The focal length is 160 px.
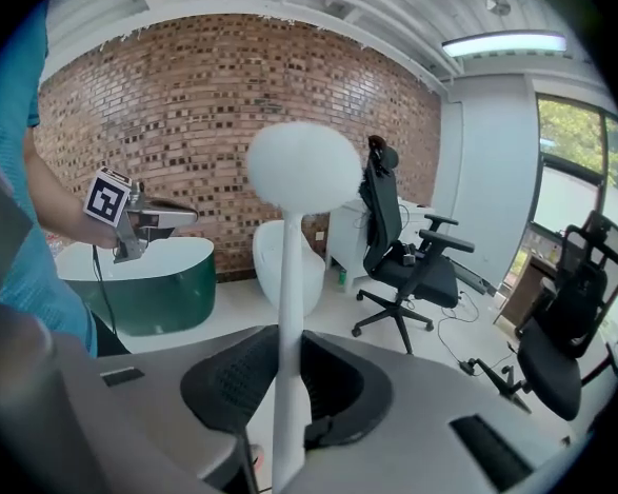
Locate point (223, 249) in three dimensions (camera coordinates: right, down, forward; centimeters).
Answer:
(-77.2, 1.9, 132.1)

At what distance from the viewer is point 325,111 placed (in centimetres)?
113.1

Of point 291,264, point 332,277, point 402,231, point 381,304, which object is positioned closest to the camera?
point 291,264

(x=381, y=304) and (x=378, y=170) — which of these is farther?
(x=381, y=304)

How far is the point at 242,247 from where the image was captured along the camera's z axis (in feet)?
4.551

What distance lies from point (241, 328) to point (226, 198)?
1010 mm

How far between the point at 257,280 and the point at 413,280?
4.349ft

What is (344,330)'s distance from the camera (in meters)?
1.067

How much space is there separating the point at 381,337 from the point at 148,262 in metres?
1.949

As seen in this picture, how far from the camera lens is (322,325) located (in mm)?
1093

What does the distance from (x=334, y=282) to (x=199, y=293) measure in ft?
3.940

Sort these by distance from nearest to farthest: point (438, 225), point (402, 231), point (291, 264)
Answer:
point (291, 264) < point (438, 225) < point (402, 231)

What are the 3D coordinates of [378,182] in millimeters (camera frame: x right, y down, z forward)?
(369, -336, 776)

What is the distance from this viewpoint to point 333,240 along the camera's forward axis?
159.9 centimetres

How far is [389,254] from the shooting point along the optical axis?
39.78 inches

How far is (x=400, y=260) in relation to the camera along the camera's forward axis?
931 millimetres

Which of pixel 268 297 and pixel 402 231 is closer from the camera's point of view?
pixel 268 297

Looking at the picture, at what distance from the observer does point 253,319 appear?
3.561 ft

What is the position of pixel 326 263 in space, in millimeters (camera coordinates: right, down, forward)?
(205, 192, 1805)

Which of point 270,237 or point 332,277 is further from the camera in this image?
point 332,277

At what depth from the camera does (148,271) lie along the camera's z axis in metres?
0.975

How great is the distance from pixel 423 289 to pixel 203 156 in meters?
1.648

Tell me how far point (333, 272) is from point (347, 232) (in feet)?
1.923
